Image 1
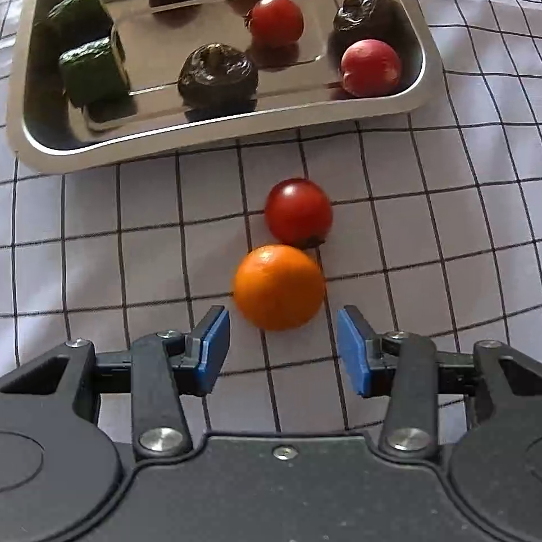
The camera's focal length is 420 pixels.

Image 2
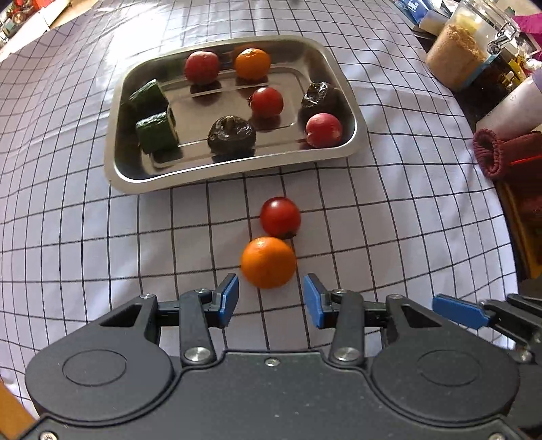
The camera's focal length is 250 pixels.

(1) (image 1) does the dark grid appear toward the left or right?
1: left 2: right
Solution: 2
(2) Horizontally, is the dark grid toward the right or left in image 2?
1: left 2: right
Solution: 2
